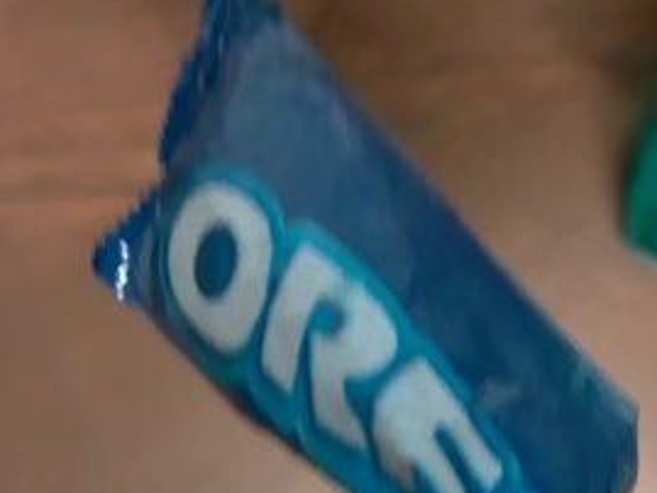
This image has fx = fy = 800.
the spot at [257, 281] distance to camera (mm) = 81
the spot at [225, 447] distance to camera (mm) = 294
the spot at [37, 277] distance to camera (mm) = 306
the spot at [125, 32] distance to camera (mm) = 307
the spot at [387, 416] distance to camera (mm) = 73
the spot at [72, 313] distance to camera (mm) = 304
